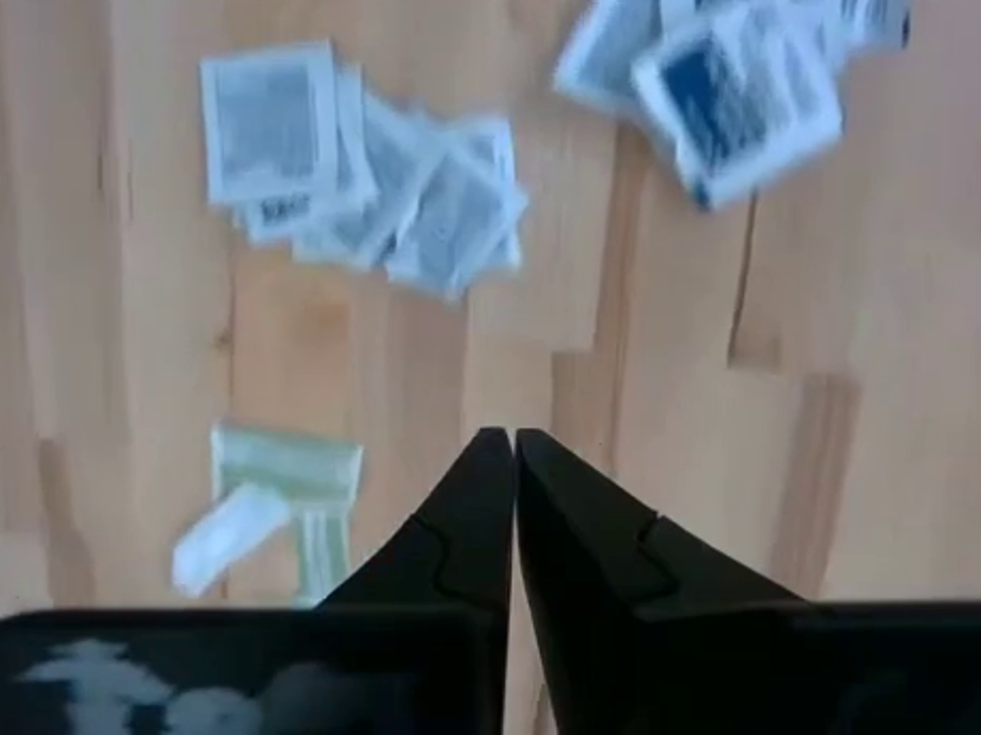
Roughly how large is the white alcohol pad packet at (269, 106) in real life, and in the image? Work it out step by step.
Actual span ≈ 4.9 cm
Opposite edges: (266, 49), (275, 196)
Span in the image = sqrt((275 - 266)^2 + (196 - 49)^2) = 147 px
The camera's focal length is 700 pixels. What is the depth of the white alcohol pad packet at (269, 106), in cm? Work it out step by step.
Distance from the camera = focal length * actual span / span in the image = 700 * 4.9 / 147 = 23.3 cm
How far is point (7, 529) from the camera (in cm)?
29.9
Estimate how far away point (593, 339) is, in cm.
23.7
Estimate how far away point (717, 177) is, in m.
0.21
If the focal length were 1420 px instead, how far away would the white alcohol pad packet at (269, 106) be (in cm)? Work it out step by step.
Distance from the camera = focal length * actual span / span in the image = 1420 * 4.9 / 147 = 47.3 cm
